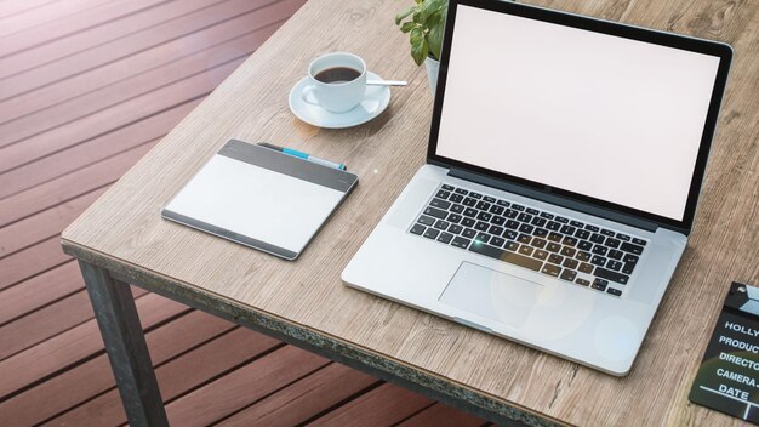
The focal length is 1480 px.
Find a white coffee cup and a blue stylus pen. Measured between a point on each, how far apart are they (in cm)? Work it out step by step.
White coffee cup: at (336, 81), depth: about 209.7 cm
Blue stylus pen: at (304, 155), depth: about 201.5 cm
Gap across the image: about 11.6 cm
Depth gap = 209.7 - 201.5 = 8.2 cm
Straight-line distance = sqrt(gap across the image^2 + depth gap^2) = sqrt(11.6^2 + 8.2^2) = 14.2 cm
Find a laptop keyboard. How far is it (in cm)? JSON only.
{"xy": [530, 238], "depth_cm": 186.3}
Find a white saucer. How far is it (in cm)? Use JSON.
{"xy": [341, 119], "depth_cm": 207.3}
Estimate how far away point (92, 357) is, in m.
2.643
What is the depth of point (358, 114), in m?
2.079
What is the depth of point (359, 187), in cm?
197.5
